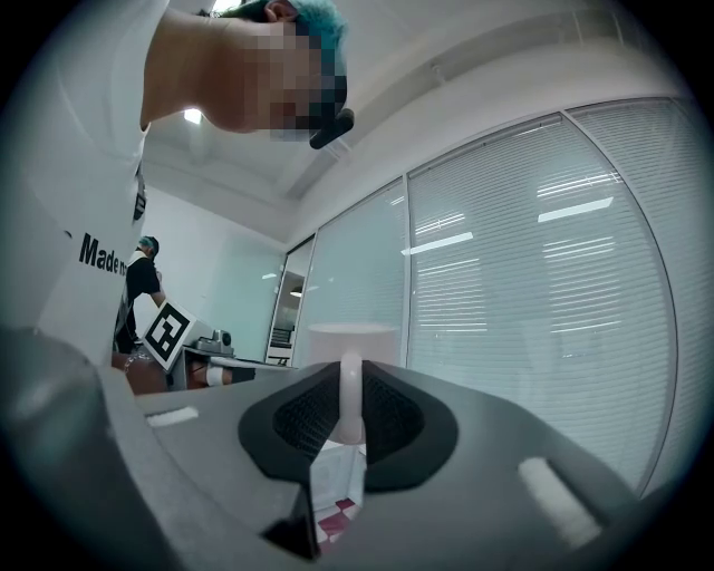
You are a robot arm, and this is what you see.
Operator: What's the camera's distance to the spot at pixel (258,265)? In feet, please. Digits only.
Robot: 7.5
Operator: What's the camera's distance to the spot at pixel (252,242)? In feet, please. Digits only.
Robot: 7.4
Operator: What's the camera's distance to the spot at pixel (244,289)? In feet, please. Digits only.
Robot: 6.9
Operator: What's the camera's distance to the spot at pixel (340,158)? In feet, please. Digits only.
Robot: 6.6
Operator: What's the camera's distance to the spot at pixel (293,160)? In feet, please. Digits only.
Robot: 6.8
